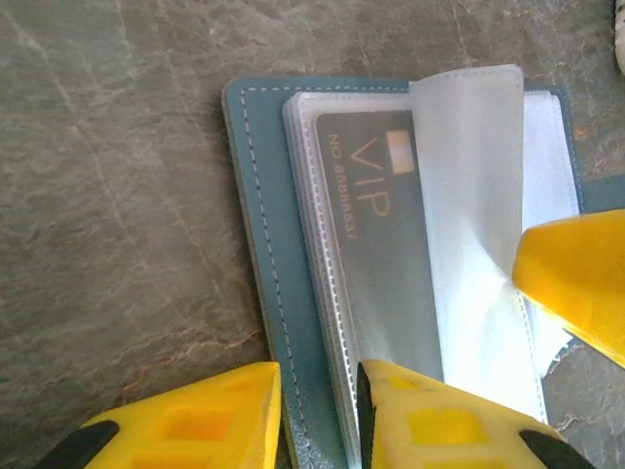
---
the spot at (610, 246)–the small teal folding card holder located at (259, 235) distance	3 in.
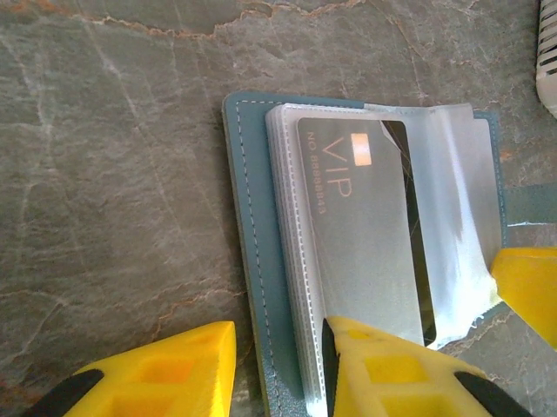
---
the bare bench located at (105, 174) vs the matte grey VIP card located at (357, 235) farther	The matte grey VIP card.
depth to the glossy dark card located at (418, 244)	5 in.
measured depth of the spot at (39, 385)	3 in.
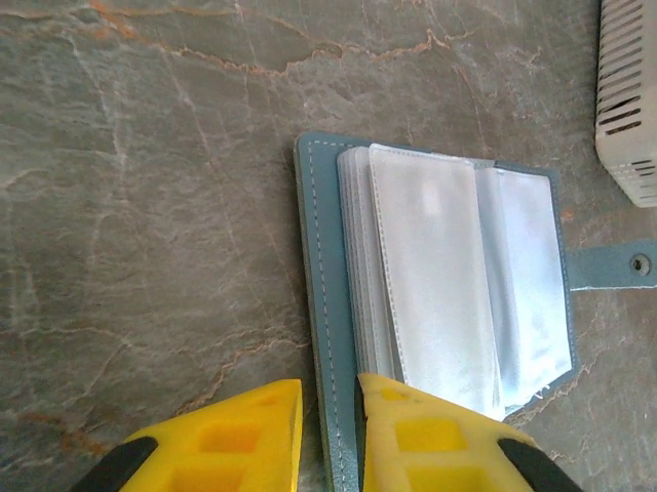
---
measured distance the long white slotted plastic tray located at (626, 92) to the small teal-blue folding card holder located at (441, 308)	9 in.
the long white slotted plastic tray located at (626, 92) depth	10 in.
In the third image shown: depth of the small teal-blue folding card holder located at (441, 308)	5 in.
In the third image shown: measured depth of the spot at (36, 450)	3 in.
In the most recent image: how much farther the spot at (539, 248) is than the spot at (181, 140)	3 in.
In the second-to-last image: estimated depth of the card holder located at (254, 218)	4 in.
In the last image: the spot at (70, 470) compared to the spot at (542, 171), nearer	The spot at (70, 470).
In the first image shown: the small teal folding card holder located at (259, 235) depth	4 in.
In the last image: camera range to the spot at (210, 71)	4 in.
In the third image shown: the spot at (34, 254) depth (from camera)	3 in.
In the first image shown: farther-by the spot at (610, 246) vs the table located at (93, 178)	1 in.
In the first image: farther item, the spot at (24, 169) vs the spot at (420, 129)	The spot at (420, 129).
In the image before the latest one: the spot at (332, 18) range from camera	5 in.
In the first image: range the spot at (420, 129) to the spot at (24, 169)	4 in.
